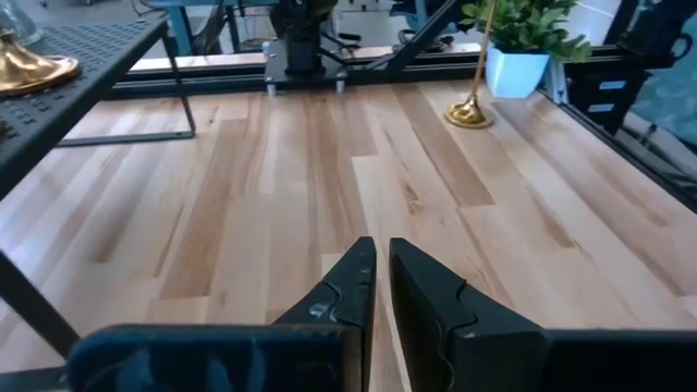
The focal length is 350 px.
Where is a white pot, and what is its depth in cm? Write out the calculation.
Location: (514, 69)
Edges: (510, 98), (518, 53)
Span in the image = sqrt((518 - 510)^2 + (98 - 53)^2) = 46 px
True span: about 6.7 cm
Distance = focal length * true span / span in the image = 350 * 6.7 / 46 = 51.0 cm
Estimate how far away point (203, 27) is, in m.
1.688
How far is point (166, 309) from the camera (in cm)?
26.1
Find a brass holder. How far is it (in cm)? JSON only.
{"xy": [465, 114], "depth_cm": 47.2}
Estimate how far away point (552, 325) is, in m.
0.249
